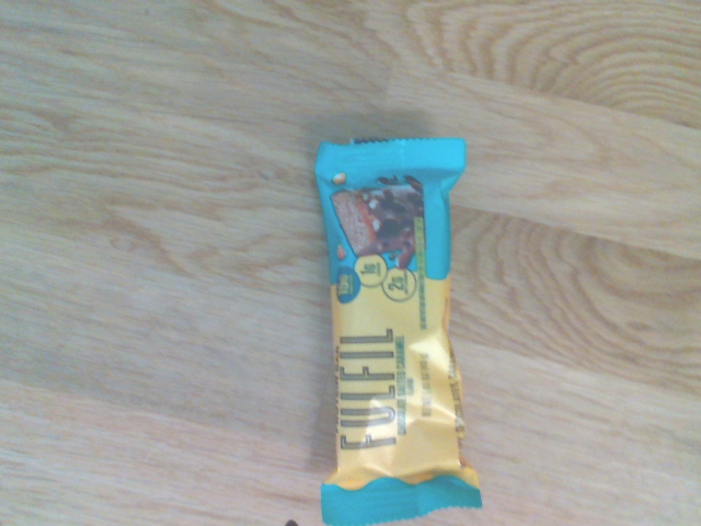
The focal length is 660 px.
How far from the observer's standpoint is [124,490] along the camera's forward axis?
0.795 feet

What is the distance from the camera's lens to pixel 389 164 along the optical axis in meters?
0.244

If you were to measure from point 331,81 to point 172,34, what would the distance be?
0.063m

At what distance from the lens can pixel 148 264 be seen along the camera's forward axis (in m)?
0.248

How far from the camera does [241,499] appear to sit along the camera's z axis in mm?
244

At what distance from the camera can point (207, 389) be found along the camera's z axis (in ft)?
0.807

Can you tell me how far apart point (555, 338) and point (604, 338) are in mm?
18

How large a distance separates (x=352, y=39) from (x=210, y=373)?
0.138 m

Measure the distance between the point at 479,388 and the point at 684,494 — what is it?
0.087 m

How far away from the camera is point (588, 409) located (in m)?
0.252

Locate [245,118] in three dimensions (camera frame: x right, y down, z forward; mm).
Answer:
(-41, -53, 255)

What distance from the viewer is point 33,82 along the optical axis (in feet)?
0.829

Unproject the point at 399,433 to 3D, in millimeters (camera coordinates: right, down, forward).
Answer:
(17, 62, 232)

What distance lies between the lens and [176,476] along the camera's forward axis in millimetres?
244

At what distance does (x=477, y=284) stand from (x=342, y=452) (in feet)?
0.261

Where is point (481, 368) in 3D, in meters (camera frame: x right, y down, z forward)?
(0.049, 0.042, 0.251)

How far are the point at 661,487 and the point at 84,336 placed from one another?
22.1cm

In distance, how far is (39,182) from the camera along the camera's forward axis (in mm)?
249
